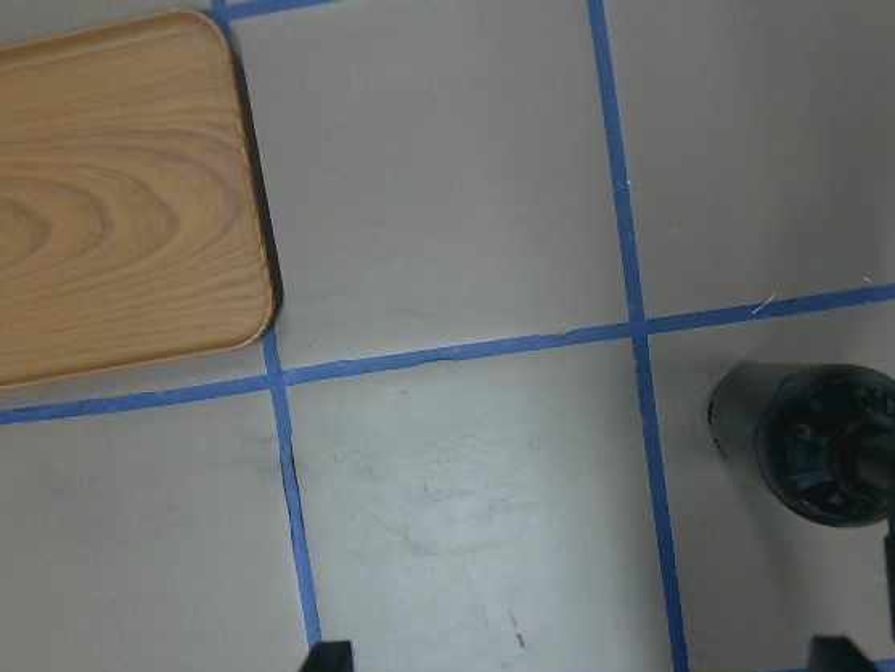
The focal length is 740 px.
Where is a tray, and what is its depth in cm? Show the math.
Position in the image: (134, 249)
Endpoints: (83, 30), (141, 363)
Size in pixels = √((141 − 83)² + (363 − 30)²) = 338 px
Actual size ≈ 21.9 cm
Depth = focal length × actual size / size in pixels = 740 × 21.9 / 338 = 47.9 cm
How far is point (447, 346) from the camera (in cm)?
48.5
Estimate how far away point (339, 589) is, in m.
0.500
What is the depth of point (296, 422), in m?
0.494
